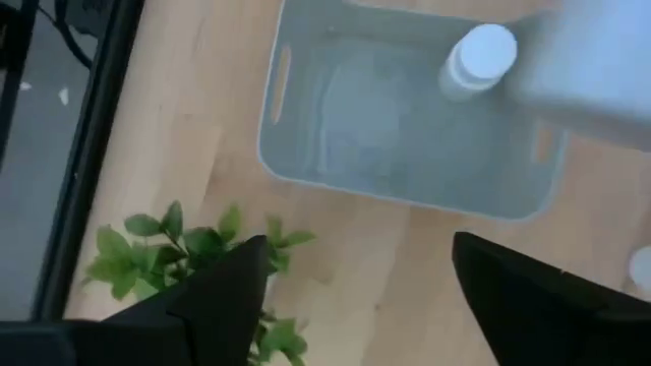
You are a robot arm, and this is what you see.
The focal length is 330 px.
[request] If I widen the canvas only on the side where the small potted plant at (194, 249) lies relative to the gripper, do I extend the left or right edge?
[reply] Left
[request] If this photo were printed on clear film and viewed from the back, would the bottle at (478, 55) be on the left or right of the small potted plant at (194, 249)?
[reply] Left
